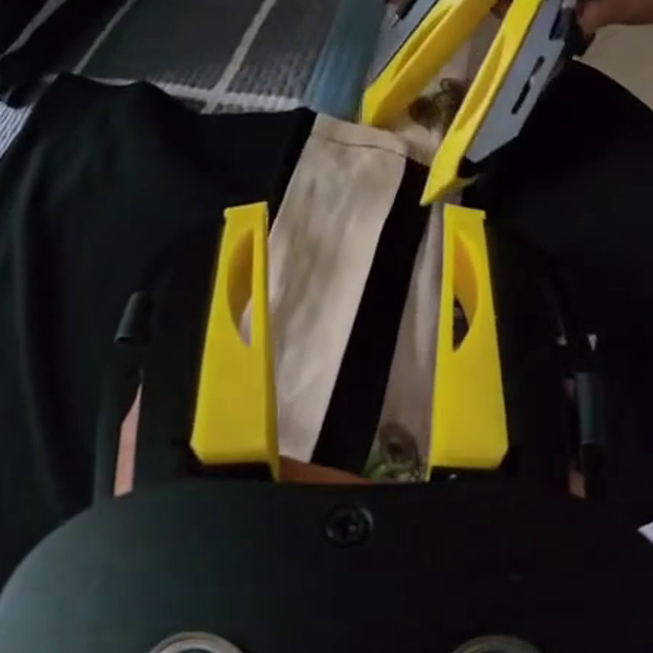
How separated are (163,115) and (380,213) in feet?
0.675

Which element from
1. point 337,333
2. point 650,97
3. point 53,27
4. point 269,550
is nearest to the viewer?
point 269,550

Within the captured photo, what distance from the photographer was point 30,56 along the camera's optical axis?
33.4 centimetres

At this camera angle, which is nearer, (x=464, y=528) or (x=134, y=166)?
(x=464, y=528)

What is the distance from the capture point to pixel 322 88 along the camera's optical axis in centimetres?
31.0

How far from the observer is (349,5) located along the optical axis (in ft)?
1.067

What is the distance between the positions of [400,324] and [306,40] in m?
0.275

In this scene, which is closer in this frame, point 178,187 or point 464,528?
point 464,528

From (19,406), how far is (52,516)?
8.8cm

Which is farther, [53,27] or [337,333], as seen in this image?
[53,27]

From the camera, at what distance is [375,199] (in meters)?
0.289

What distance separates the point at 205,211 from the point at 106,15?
0.353 metres

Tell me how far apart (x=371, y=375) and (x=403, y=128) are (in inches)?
7.42

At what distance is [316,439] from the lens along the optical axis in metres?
0.262

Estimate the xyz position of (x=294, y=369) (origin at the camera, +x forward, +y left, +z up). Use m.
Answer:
(0.259, 0.019, -0.027)

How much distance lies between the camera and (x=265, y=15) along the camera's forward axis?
0.335 m

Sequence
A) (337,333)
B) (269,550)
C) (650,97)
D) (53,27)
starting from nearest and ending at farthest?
(269,550) → (337,333) → (53,27) → (650,97)

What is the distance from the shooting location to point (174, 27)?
350mm

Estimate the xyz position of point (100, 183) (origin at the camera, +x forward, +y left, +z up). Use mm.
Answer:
(304, 193, 109)

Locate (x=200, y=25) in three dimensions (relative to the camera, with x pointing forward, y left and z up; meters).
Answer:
(0.344, 0.141, 0.306)

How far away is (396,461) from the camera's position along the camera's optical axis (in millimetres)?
275

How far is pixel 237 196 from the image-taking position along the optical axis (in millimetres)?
285

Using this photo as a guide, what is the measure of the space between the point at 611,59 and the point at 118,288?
1.344 meters
